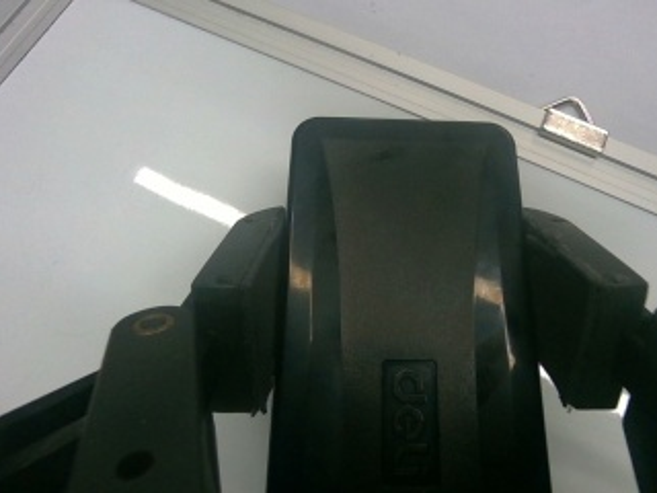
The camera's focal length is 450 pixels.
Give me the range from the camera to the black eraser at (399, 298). 8.2 cm
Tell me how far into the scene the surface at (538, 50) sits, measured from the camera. 14.5 cm
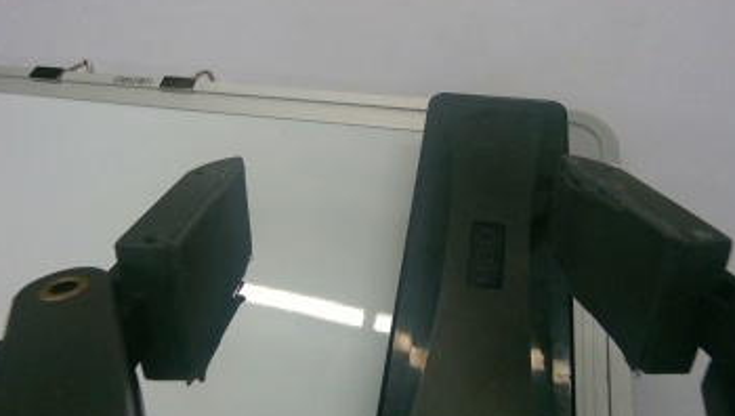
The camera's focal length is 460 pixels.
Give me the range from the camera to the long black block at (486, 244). 13.9 cm
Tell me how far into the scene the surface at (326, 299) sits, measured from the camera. 17.1 cm
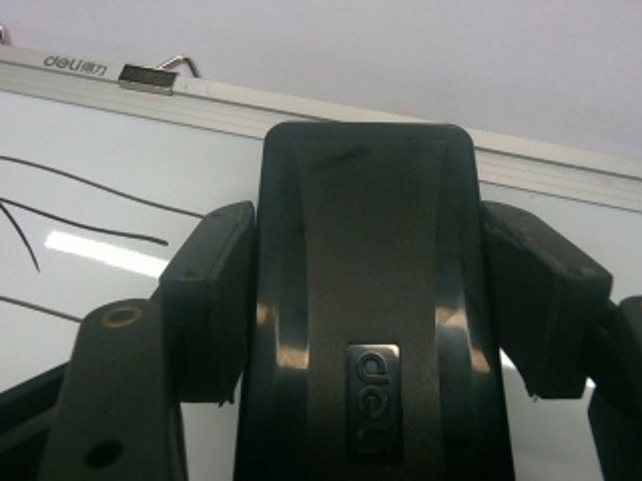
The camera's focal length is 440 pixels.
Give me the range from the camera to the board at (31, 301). 12.2 cm
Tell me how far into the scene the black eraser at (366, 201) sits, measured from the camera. 9.2 cm
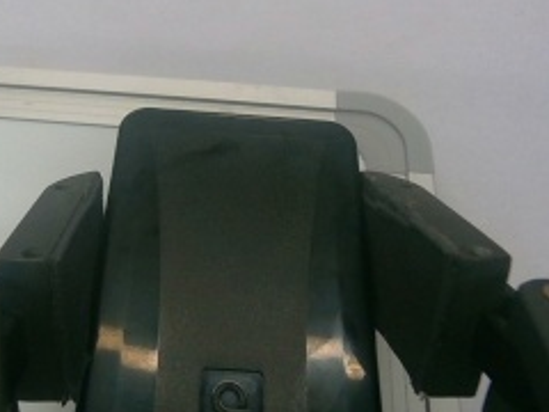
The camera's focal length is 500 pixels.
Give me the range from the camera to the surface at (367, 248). 9.3 cm
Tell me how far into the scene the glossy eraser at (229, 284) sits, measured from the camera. 8.1 cm
